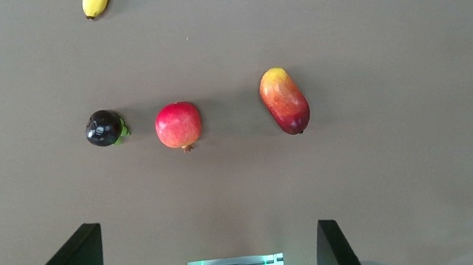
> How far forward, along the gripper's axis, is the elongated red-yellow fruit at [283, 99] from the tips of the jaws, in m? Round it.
about 0.44m
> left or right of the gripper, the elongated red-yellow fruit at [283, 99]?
right
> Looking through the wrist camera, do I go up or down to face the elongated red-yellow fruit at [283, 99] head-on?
up
